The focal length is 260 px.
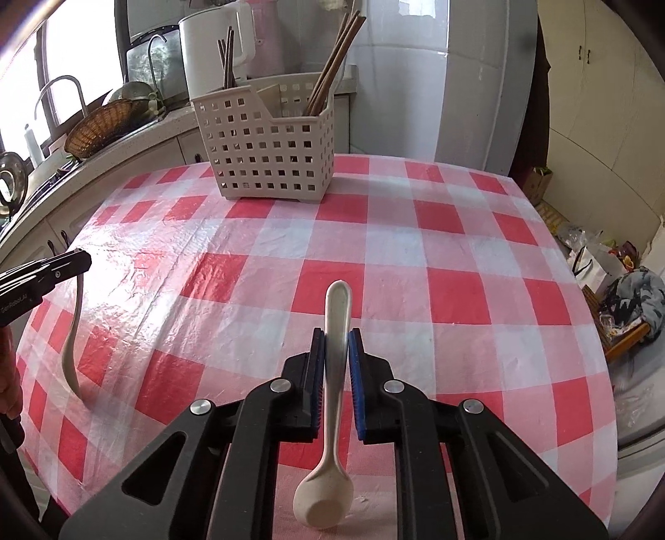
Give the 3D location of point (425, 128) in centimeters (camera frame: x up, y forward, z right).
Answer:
(28.1, 41.6, 17.6)

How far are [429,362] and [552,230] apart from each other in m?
1.919

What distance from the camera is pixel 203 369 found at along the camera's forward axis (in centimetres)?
16.6

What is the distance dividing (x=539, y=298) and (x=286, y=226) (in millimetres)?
277

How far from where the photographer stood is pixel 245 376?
0.539 ft

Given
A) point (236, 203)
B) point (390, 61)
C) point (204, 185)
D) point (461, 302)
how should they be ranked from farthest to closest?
point (390, 61)
point (204, 185)
point (236, 203)
point (461, 302)

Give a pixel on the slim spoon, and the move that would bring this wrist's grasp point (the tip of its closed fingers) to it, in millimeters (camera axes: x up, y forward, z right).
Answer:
[333,416], offset (-30, -20, -2)

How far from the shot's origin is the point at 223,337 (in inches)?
7.27

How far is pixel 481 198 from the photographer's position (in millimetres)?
305

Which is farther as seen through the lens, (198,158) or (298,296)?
(198,158)

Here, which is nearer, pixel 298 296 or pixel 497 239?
pixel 298 296

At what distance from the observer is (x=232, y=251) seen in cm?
24.6

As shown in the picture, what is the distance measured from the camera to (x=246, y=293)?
21.2 centimetres

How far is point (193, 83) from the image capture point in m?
0.398

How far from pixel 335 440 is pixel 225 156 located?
0.296 m

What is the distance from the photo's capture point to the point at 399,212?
0.918ft

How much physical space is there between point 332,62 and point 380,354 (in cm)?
29.8

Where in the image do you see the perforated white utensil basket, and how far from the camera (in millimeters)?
(270, 154), 249 millimeters

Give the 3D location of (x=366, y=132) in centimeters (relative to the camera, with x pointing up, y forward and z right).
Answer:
(36.7, 58.9, 8.3)
